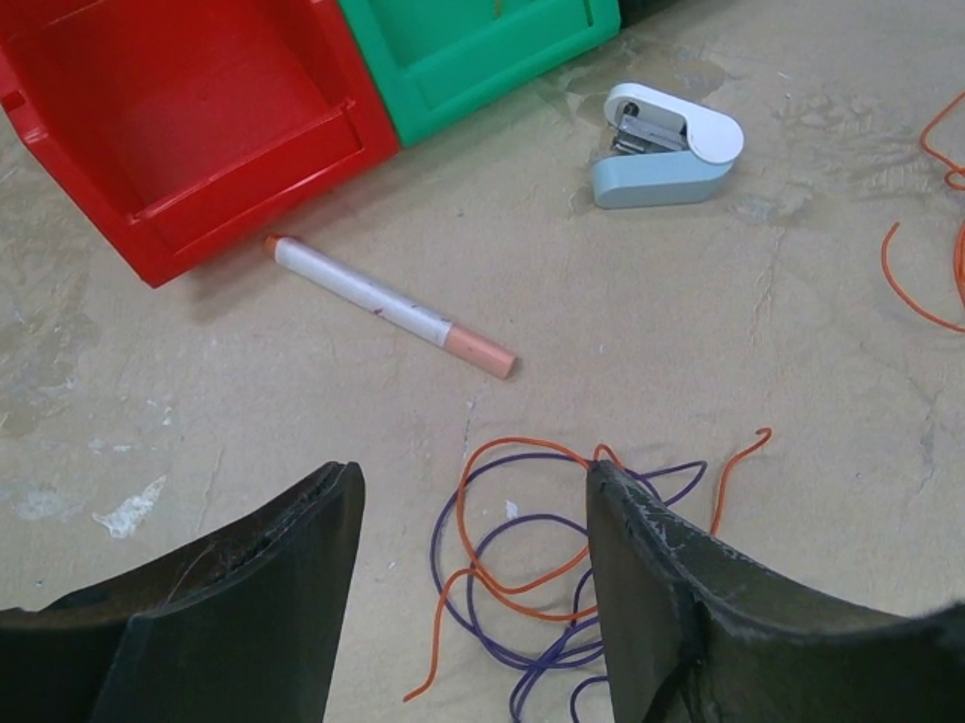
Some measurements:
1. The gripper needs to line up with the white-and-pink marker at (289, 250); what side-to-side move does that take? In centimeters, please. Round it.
left by 9 centimetres
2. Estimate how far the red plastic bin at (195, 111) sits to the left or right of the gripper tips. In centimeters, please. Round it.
left by 14 centimetres
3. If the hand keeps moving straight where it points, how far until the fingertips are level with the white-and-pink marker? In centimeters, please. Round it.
15 centimetres
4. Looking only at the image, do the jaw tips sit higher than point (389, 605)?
yes
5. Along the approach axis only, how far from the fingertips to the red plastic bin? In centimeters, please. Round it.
22 centimetres
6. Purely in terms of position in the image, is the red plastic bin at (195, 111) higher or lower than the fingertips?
higher
